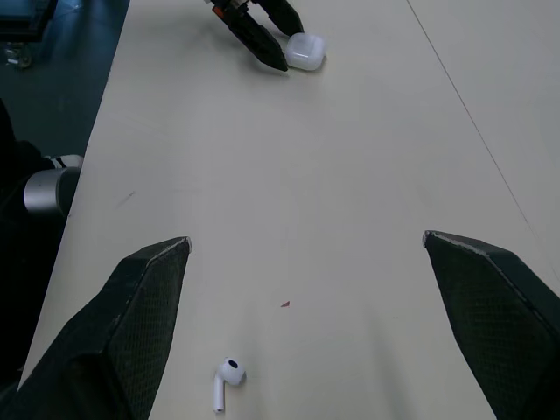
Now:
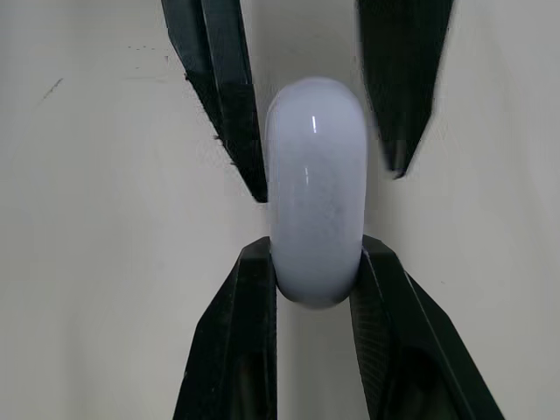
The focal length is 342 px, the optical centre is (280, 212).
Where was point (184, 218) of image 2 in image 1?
[209, 270]
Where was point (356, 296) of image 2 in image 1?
on the gripper
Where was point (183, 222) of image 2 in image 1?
[208, 273]
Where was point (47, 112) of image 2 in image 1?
[121, 208]
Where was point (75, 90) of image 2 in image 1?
[140, 195]
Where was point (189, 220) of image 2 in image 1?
[212, 271]
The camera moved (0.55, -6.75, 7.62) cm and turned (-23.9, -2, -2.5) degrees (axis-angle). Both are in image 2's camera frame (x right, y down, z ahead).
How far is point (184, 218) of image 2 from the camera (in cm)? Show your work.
In image 1: (209, 270)
Lens distortion: small
Without the rotation = (209, 270) rotated by (23.9, 2, 2.5) degrees = (221, 122)
Shift in y = 122 - 218 = -96 px
Pixels from centre = 122 - 212 = -90 px
Depth = (focal length * move down - pixels from centre * move ahead) / shift = (342 * (-6.75) - (-90) * 7.62) / (-96) = (-2308.5 - (-685.8)) / (-96) = -1622.7 / (-96) = 16.9 cm
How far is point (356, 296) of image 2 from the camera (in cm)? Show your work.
In image 1: it moves with the camera, so can't triangulate
Depth ≈ 8.0 cm
